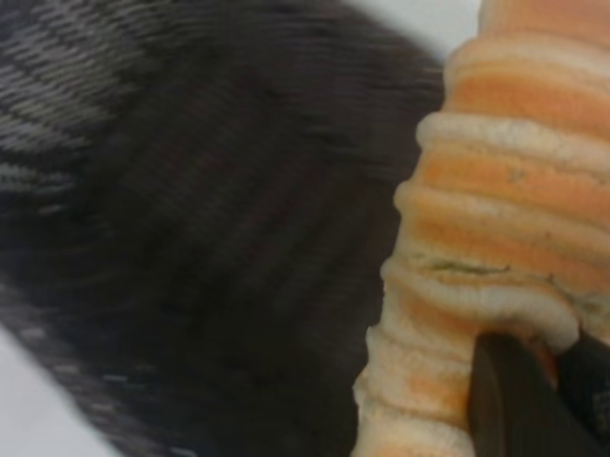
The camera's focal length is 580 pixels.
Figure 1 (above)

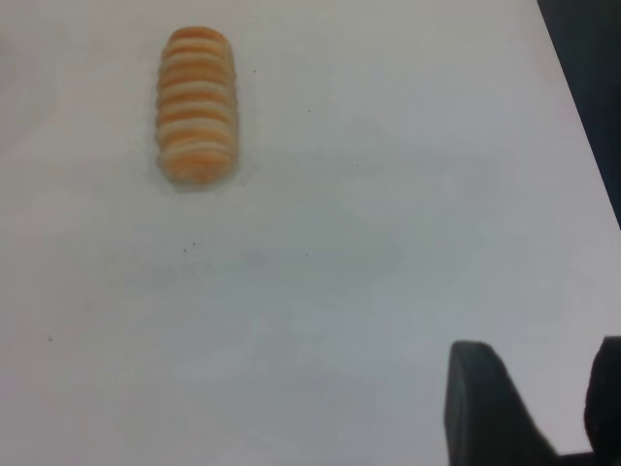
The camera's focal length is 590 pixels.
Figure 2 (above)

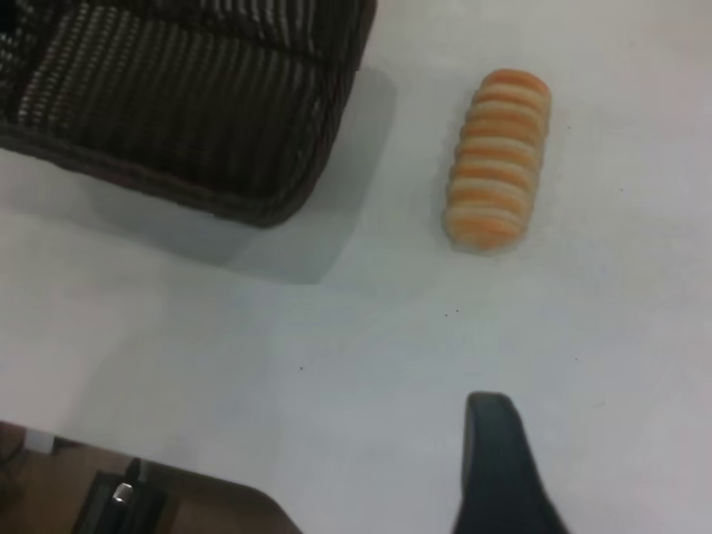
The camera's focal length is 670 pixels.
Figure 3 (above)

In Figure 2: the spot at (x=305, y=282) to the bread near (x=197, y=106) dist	16.2 cm.
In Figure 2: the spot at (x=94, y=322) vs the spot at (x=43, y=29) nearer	The spot at (x=94, y=322).
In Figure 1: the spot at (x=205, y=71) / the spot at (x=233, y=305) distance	13.7 cm.
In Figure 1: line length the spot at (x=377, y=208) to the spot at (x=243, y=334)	10.1 cm.
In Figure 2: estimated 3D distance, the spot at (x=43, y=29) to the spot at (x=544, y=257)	48.4 cm.
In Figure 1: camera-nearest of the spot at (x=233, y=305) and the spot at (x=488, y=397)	The spot at (x=488, y=397).
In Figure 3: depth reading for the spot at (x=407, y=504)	45.0 cm.
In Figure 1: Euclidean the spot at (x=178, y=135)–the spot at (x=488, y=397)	26.9 cm.
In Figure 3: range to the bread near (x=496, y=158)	48.5 cm.
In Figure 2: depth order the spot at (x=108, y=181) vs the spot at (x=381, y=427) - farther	The spot at (x=108, y=181).
